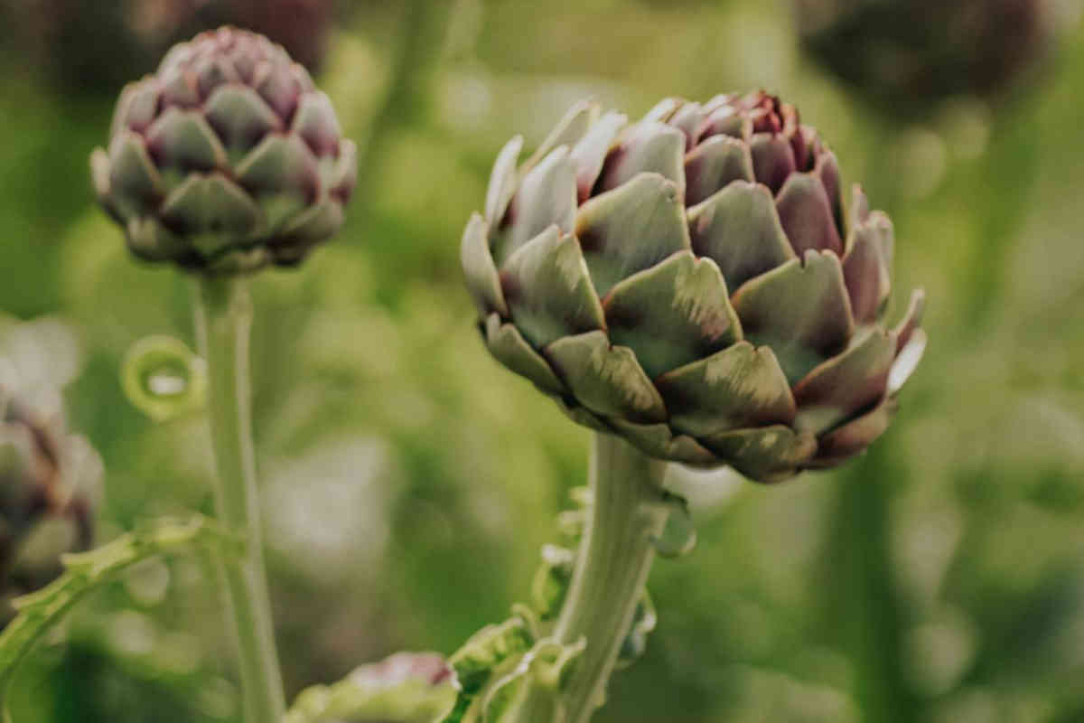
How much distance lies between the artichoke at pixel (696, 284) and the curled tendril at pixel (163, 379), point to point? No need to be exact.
approx 0.20 metres
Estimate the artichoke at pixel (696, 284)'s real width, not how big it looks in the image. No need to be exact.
About 0.10 metres.
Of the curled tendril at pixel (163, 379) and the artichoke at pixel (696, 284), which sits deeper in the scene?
The curled tendril is further.
